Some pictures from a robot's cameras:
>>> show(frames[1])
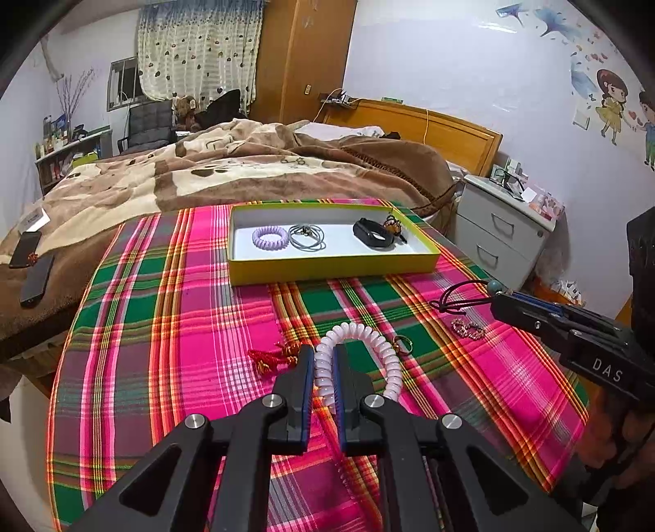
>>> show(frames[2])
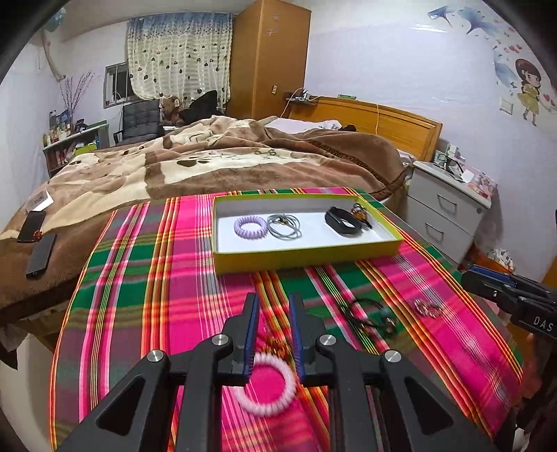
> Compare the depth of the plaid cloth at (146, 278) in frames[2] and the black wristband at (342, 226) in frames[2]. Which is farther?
the black wristband
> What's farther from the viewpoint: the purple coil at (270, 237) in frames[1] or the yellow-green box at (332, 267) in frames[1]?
the purple coil
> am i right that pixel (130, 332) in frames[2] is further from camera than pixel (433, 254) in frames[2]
no
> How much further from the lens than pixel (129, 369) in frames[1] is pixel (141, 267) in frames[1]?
10 centimeters
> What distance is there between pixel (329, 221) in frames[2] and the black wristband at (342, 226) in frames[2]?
3 centimeters
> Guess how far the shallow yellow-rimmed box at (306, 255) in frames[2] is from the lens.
26 centimeters
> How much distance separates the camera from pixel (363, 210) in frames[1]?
42 centimeters
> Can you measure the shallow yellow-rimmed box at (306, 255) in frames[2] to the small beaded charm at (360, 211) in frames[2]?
18 centimeters
